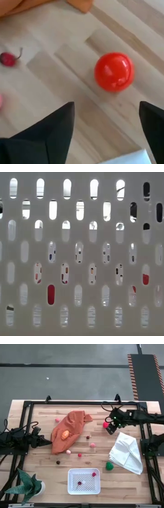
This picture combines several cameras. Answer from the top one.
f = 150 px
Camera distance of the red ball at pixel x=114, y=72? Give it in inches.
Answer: 7.5 in.
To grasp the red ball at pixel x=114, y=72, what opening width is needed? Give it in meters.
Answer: Maybe 0.052 m.
